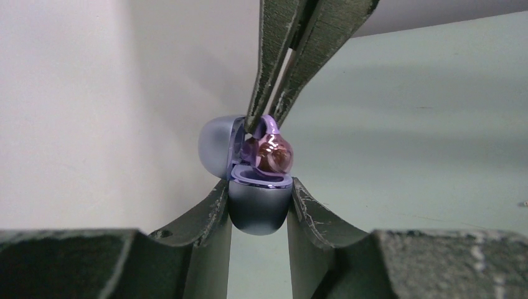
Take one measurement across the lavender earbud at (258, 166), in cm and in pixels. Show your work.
Real size ≈ 3.0 cm
Edge pixels: (229, 182), (292, 150)
Size in pixels = sqrt((292 - 229)^2 + (182 - 150)^2) = 71 px
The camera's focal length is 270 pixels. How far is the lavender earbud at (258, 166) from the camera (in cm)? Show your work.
Depth = focal length * real size / size in pixels = 270 * 3.0 / 71 = 11.4 cm
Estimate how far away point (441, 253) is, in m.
0.032
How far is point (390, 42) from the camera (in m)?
0.624
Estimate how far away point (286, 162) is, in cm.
11.6
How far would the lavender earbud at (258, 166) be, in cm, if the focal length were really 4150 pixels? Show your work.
Depth = focal length * real size / size in pixels = 4150 * 3.0 / 71 = 175.4 cm
